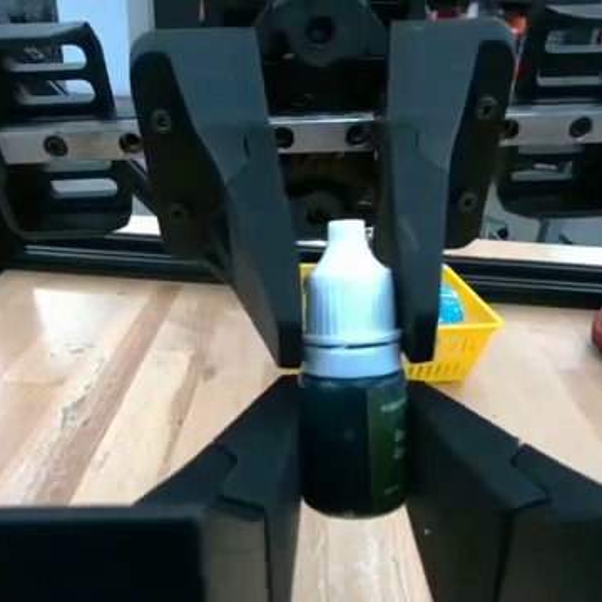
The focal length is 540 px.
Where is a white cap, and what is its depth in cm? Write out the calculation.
Location: (352, 333)
Endpoints: (306, 298), (393, 298)
Span in pixels = 393 − 306 = 87 px
Real span ≈ 1.4 cm
Distance from the camera = focal length × real span ÷ span in pixels = 540 × 1.4 ÷ 87 = 8.7 cm
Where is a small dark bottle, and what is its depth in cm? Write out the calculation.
Location: (352, 432)
Endpoints: (352, 221), (352, 515)
Span in pixels = 515 − 221 = 294 px
Real span ≈ 5.0 cm
Distance from the camera = focal length × real span ÷ span in pixels = 540 × 5.0 ÷ 294 = 9.2 cm
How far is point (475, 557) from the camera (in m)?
0.07
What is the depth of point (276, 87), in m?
0.14
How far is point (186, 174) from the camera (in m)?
0.13
